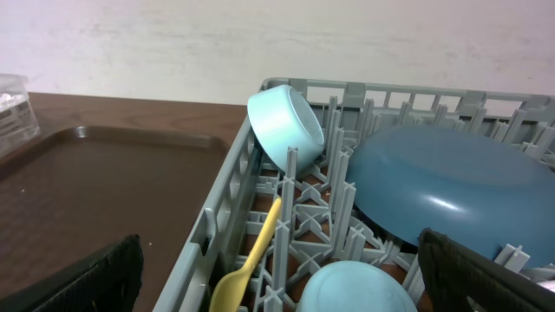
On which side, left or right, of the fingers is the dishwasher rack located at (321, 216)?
right

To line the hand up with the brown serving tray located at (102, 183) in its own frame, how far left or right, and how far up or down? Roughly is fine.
left by 9 in and down by 5 in

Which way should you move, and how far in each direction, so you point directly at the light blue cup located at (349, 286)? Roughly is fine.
right by 2 in and down by 2 in

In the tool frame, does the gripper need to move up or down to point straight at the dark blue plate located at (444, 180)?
down

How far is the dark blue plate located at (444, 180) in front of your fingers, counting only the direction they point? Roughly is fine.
5 in

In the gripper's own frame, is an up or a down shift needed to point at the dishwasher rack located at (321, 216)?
down

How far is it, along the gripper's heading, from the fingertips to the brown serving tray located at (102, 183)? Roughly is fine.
10 in

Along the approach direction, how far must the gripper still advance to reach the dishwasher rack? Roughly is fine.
7 in

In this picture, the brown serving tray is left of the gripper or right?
left

